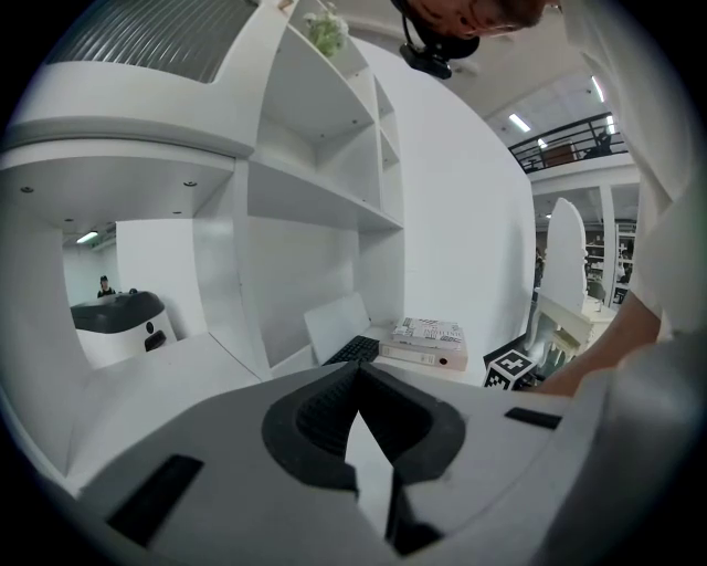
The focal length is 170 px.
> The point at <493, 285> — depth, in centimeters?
118.2 centimeters
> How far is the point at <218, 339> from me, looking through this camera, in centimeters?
23.7 centimeters
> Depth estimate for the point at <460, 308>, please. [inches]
43.5 inches
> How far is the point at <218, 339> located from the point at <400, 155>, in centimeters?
92.9 centimeters
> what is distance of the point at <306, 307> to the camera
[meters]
0.659 meters
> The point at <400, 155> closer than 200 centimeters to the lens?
Yes
